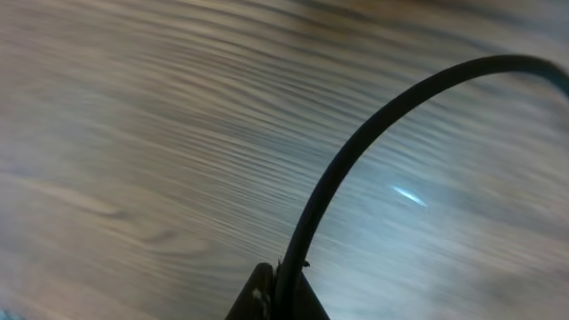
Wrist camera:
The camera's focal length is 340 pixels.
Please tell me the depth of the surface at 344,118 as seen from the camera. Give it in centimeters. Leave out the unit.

14.3

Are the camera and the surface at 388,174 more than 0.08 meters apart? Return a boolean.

True

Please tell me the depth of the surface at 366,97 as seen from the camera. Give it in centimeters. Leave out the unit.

13.6

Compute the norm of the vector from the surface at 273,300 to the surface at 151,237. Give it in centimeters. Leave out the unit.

18.3

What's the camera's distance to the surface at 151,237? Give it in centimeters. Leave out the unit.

23.2

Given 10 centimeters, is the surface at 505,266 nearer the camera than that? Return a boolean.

False

